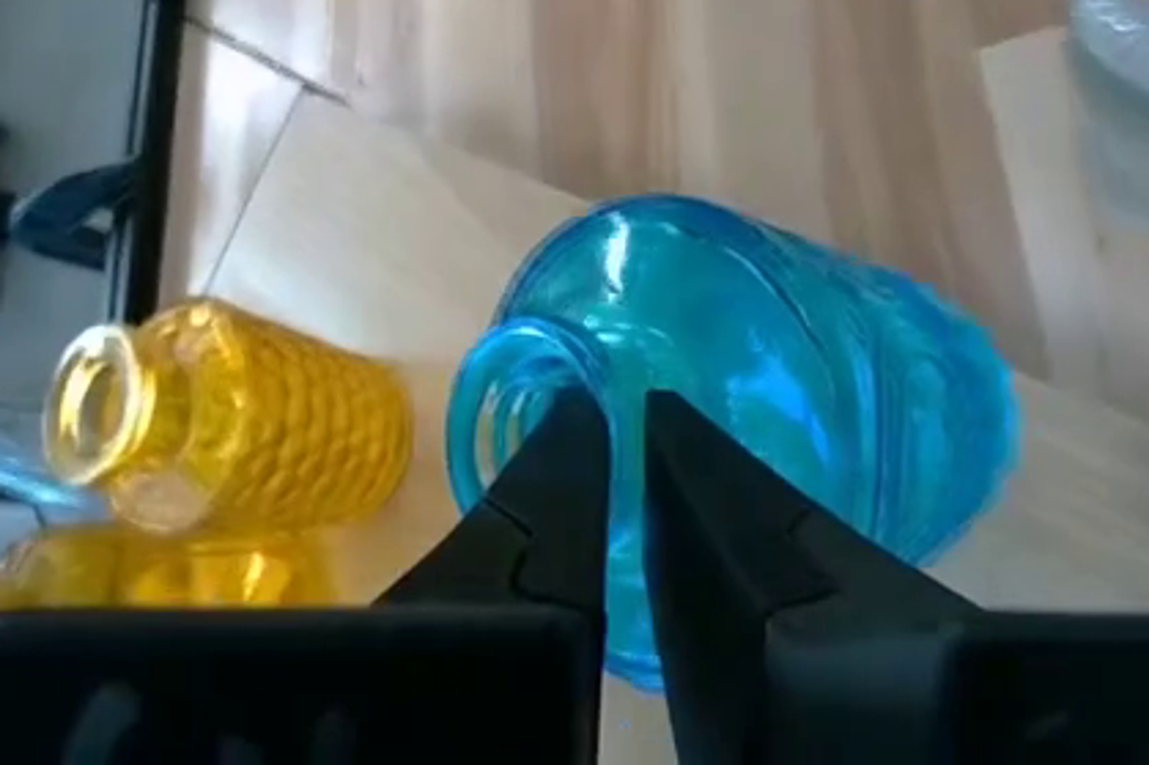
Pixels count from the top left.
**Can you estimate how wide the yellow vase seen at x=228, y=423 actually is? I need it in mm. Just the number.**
63

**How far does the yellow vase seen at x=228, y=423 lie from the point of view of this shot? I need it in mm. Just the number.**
241

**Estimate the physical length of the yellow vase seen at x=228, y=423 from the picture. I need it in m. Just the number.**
0.109

